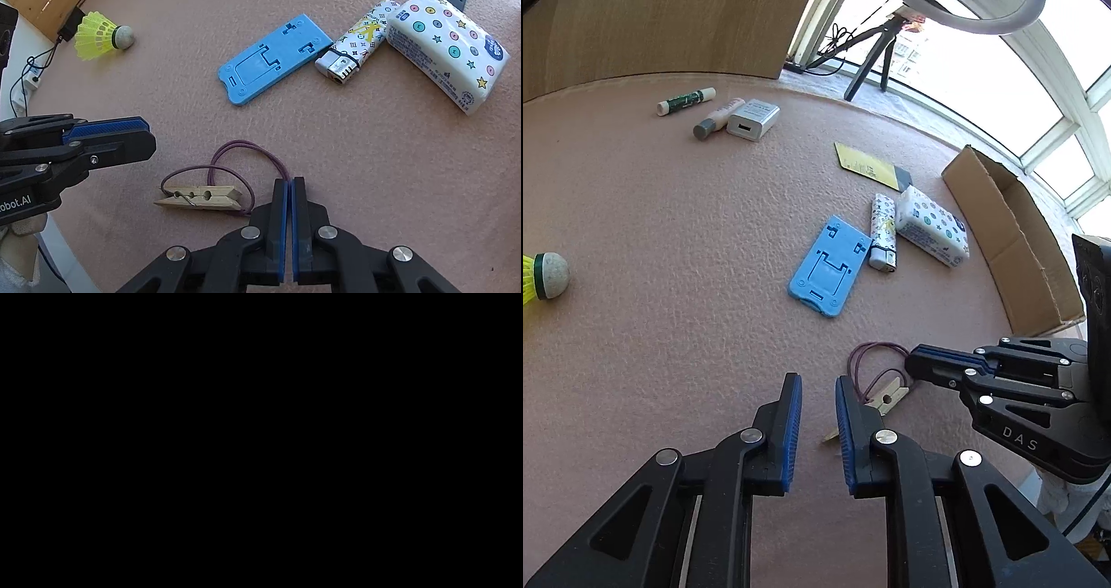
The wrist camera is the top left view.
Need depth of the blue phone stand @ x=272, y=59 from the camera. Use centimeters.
15.5 cm
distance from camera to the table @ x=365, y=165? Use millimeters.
124 mm
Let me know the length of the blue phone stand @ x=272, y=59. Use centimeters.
7.7 cm
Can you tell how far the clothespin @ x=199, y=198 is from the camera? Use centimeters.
12.4 cm
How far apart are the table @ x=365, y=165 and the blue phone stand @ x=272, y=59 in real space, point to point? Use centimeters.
9.0 cm
